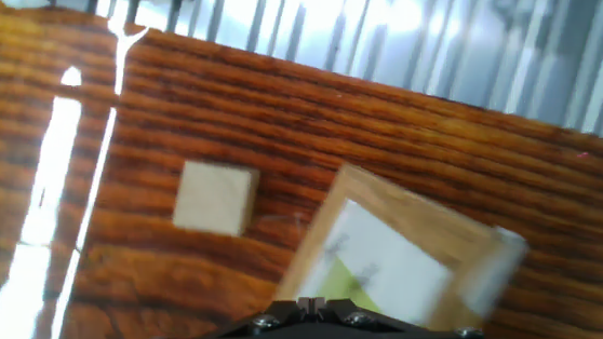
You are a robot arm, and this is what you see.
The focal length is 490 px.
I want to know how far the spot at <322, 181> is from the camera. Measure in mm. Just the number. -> 526
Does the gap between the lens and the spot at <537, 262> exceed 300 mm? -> yes
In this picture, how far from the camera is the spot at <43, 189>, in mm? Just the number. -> 539
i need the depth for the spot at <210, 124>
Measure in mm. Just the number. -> 526
